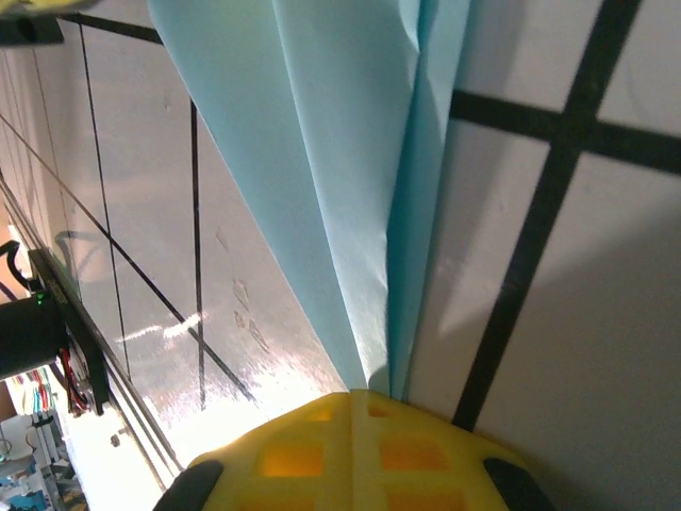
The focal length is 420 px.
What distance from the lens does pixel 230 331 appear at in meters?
0.137

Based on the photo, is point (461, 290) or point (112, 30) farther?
point (112, 30)

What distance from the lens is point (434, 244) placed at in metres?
0.070

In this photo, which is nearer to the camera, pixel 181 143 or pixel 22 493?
pixel 181 143

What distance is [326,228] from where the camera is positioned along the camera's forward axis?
84mm

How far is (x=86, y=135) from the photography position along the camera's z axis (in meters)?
0.205

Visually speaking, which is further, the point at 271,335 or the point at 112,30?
the point at 112,30

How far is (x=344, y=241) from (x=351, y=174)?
1.3 cm

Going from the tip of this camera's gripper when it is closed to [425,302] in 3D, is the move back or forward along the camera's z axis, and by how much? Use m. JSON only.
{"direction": "back", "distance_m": 0.019}

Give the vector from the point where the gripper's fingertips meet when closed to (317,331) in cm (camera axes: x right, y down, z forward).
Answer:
(-0.7, -1.8, 0.4)

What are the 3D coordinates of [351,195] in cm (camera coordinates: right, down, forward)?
(0.2, -1.2, 7.7)

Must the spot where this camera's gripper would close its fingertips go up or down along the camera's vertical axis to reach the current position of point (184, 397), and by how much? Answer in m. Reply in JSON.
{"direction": "down", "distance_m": 0.028}

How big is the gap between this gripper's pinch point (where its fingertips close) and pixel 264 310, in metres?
0.039

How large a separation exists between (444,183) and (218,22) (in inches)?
2.68

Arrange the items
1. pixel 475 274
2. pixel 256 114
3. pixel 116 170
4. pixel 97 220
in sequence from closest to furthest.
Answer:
pixel 475 274
pixel 256 114
pixel 116 170
pixel 97 220

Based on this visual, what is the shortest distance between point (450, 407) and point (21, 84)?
356 mm

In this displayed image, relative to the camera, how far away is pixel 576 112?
0.050m

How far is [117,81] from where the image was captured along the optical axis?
0.157 m

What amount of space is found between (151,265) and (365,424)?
0.138 meters

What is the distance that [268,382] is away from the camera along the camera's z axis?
12.6 cm

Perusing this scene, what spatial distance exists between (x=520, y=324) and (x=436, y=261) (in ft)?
0.054

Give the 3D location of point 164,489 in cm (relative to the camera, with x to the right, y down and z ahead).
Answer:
(-11.3, 14.8, 26.8)

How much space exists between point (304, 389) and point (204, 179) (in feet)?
0.220

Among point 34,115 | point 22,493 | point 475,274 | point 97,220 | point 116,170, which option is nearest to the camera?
point 475,274

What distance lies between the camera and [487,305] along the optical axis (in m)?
0.065

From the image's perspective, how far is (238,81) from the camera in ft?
0.315

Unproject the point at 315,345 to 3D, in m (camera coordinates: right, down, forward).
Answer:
(-0.006, 0.021, 0.103)
